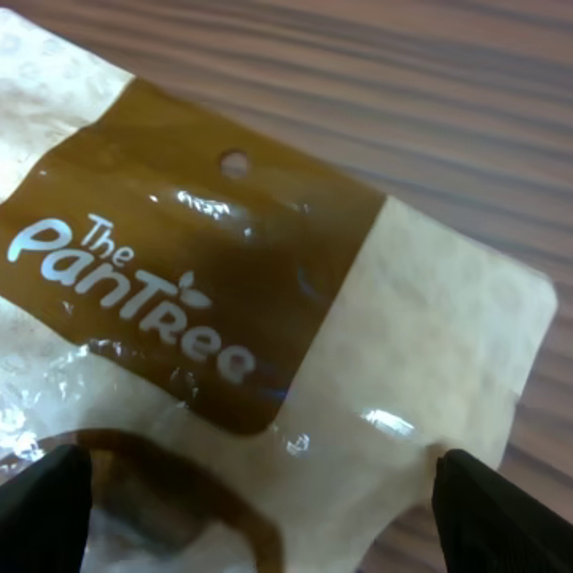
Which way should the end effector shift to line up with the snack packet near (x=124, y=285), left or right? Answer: For the snack packet near (x=124, y=285), it's left.
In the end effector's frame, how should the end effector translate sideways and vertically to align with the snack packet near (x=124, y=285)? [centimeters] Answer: It's 2.9 cm to the left and 2.7 cm up.
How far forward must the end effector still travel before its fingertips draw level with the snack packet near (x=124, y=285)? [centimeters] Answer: Close to 2.3 cm.
